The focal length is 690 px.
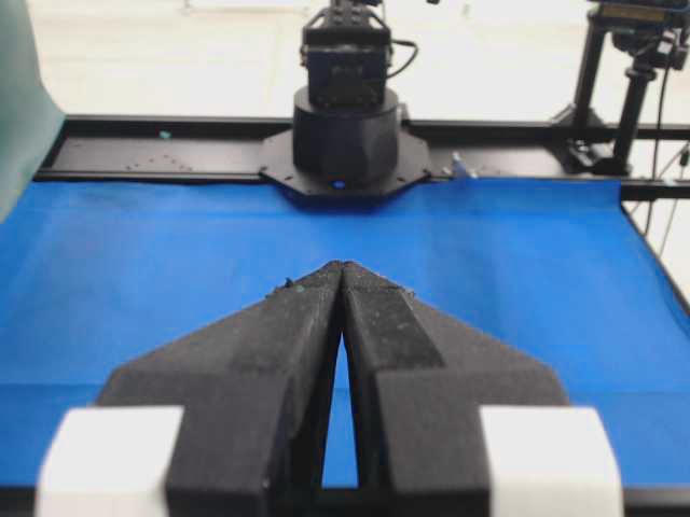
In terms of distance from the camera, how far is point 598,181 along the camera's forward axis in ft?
2.470

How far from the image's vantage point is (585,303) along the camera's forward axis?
24.27 inches

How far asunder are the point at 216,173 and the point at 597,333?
0.444m

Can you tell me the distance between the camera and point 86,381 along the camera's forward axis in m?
0.527

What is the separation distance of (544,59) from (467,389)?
3106 millimetres

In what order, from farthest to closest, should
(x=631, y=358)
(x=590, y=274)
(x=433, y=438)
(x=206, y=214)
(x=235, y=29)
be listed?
(x=235, y=29)
(x=206, y=214)
(x=590, y=274)
(x=631, y=358)
(x=433, y=438)

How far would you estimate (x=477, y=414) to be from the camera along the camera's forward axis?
79 mm

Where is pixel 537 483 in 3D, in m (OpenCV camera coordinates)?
(0.021, 0.024, 0.070)

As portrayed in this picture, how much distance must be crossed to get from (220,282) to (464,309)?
0.734ft

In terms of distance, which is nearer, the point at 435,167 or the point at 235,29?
the point at 435,167

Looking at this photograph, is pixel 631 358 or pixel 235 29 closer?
pixel 631 358

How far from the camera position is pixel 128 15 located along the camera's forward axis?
143.70 inches

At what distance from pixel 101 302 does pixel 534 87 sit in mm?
2384

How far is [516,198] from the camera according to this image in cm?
75.4

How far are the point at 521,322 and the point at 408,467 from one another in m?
0.543

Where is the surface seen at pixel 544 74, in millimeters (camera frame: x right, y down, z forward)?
(862, -729, 2783)

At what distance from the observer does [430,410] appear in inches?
3.28

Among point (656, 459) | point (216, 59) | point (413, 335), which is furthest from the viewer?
point (216, 59)

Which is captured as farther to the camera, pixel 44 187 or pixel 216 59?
pixel 216 59

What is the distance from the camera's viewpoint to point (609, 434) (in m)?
0.496

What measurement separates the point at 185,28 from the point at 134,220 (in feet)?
9.878

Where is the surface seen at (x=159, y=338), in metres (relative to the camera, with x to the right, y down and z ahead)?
(-0.145, 0.071, 0.571)

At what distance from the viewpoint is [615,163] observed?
830mm
